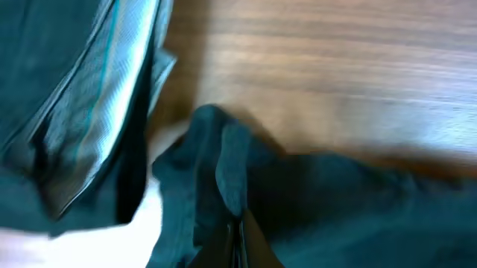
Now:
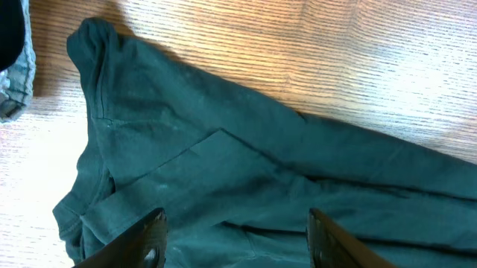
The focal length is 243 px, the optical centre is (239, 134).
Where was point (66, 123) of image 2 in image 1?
[148, 217]
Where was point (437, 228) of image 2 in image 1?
out of view
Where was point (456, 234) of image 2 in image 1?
out of view
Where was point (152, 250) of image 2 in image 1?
on the gripper
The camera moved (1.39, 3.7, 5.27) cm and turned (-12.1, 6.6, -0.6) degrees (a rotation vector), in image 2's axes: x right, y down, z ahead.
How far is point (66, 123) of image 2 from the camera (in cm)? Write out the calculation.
In image 1: (148, 217)
Lens distortion: small
With the camera's turn undone = (148, 217) rotated by (12.1, -6.6, 0.6) degrees = (119, 164)
Disparity in x = 119 − 66 = 53 px
Pixels from centre = 119 − 239 = -120 px
Depth = (focal length × move right − pixels from centre × move ahead) ÷ disparity = (243 × 1.39 − (-120) × 5.27) ÷ 53 = (337.77 − (-632.4)) ÷ 53 = 970.17 ÷ 53 = 18.3 cm
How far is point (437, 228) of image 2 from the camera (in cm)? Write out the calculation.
In image 1: out of view, so can't triangulate
Depth by eye ≈ 24.1 cm
